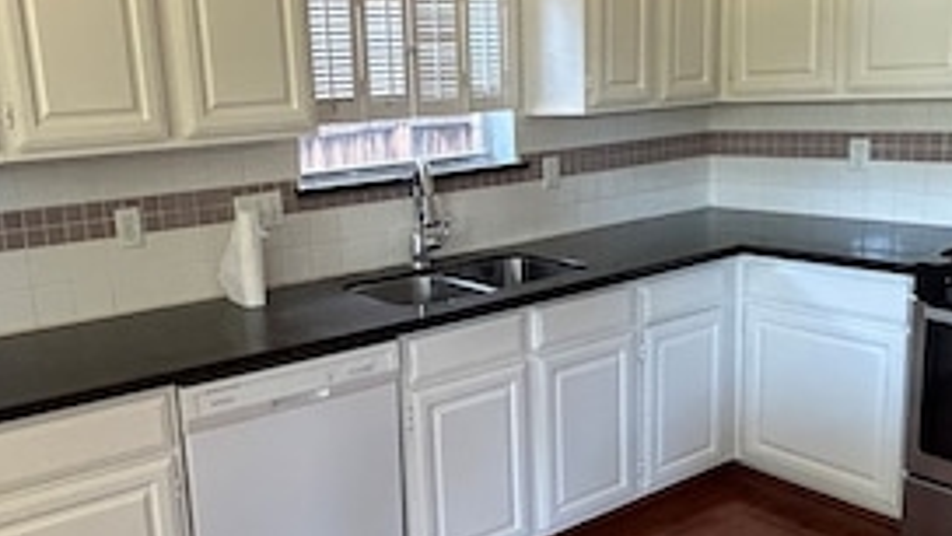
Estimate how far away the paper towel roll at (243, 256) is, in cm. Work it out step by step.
Opposite edges: (243, 204), (243, 308)
Physical size ≈ 30.6 cm
Apparent size = 308 - 204 = 104 px
Focal length ≈ 930 px
Depth = focal length · physical size / apparent size = 930 · 30.6 / 104 = 273.6 cm
